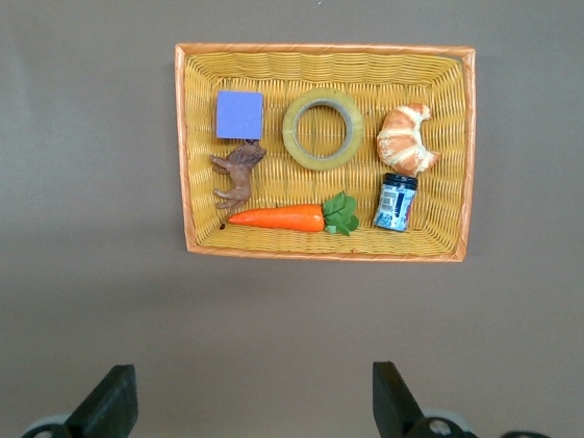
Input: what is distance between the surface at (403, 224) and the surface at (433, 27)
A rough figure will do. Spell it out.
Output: two hundred eighty-two millimetres
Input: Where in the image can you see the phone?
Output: can't see any phone
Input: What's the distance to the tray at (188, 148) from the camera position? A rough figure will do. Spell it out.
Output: five hundred forty-six millimetres
